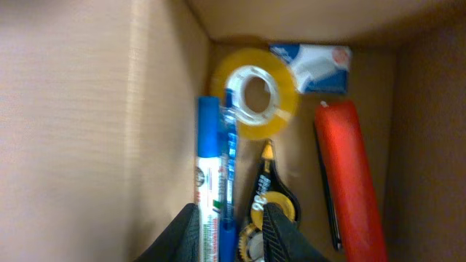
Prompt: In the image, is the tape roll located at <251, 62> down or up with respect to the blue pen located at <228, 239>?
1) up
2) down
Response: 1) up

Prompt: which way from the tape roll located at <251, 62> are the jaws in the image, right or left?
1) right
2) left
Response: 2) left

